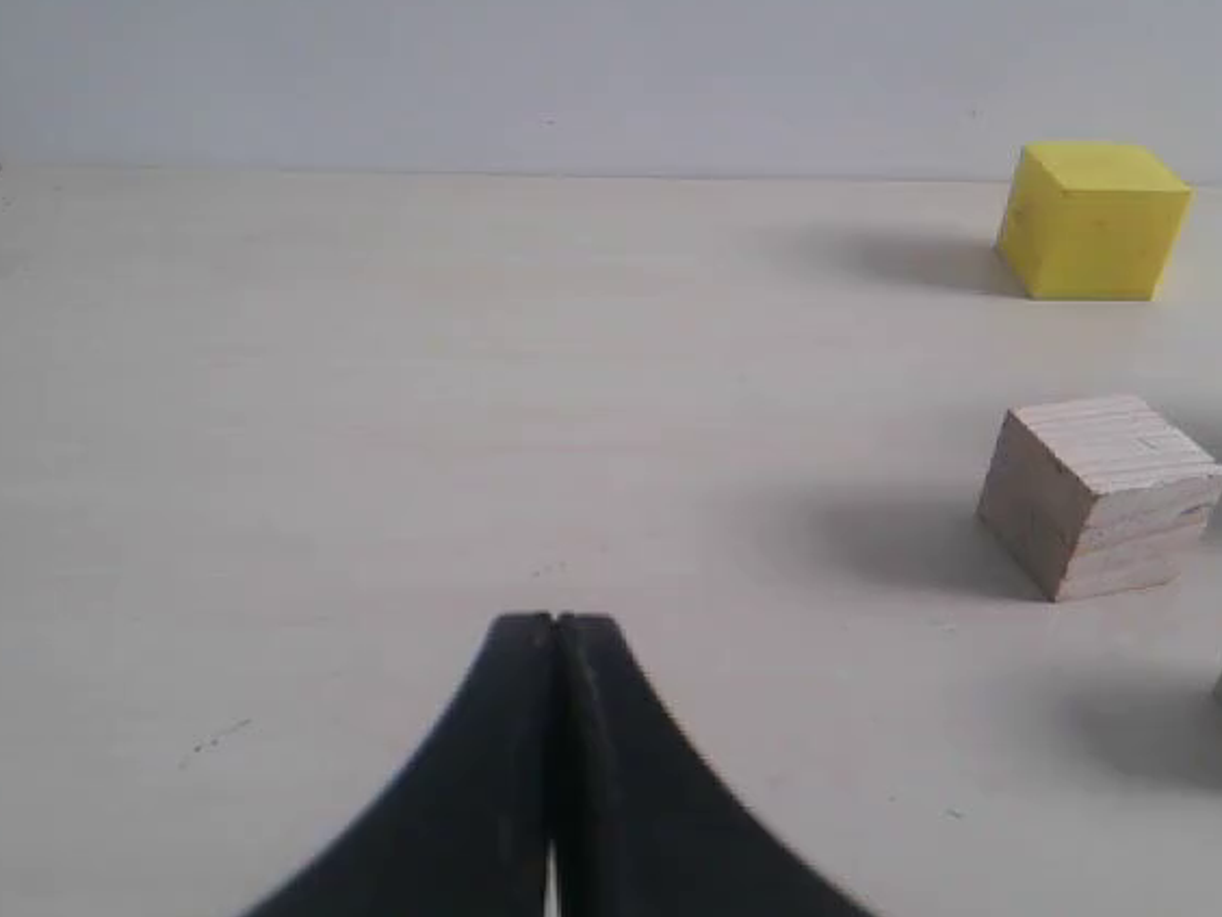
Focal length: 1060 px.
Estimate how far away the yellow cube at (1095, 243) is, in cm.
53.3
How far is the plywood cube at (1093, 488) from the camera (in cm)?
36.5
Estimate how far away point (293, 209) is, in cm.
62.4
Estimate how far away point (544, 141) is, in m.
0.65
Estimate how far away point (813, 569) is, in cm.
38.1
